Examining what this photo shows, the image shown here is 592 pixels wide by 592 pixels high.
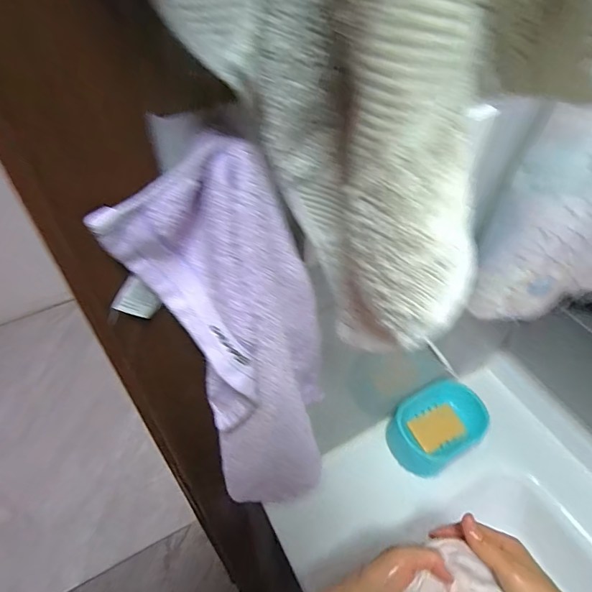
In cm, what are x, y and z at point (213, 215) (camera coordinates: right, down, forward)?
(-4.3, -4.2, 22.4)

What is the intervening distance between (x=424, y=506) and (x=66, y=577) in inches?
45.12

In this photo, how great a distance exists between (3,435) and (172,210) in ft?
5.270

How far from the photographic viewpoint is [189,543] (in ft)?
4.231

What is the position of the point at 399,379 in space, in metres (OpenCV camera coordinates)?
(0.179, 0.145, 0.741)

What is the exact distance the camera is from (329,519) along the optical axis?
63.9 centimetres

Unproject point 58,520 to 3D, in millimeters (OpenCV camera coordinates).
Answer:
(-718, 679, 1293)

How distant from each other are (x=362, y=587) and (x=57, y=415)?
1.449 m

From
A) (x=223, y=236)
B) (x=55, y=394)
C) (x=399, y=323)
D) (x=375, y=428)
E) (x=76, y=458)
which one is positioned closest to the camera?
(x=399, y=323)

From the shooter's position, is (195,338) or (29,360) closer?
(195,338)

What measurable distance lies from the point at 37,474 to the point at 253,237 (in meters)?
1.515

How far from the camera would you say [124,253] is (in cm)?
22.7

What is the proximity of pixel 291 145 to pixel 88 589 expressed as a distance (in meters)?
1.484

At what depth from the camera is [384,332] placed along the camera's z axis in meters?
0.730

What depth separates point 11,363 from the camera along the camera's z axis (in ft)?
5.854

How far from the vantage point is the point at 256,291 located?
0.821 feet

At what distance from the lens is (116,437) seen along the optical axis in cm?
148.1

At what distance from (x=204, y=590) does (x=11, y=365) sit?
1.217 m

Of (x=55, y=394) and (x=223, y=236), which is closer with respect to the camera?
(x=223, y=236)

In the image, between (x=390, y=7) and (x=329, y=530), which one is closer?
(x=390, y=7)

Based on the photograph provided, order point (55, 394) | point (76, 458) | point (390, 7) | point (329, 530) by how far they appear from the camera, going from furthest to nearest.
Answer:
point (55, 394)
point (76, 458)
point (329, 530)
point (390, 7)

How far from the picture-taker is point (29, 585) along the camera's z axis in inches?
47.97

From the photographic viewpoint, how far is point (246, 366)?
0.273 metres
